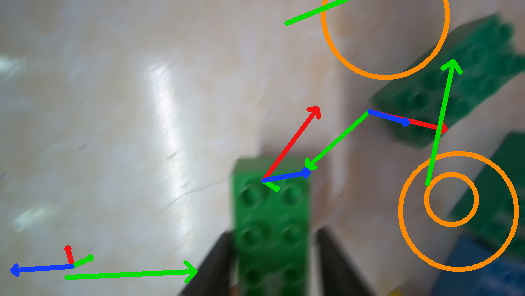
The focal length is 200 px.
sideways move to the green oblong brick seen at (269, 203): 0.003 m to the left
